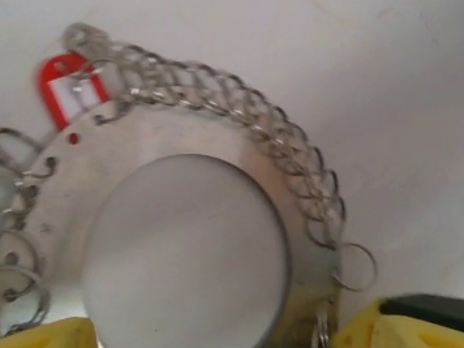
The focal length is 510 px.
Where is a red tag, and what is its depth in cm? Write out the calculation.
Pixel: (67, 97)
Edge pixels: (51, 59), (83, 110)
Size in the image = sqrt((83 - 51)^2 + (110 - 59)^2) = 60 px
True size ≈ 2.1 cm
Depth = focal length * true size / size in the image = 510 * 2.1 / 60 = 17.9 cm
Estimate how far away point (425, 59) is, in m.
0.28
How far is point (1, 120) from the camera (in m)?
0.17
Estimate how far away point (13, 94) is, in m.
0.18
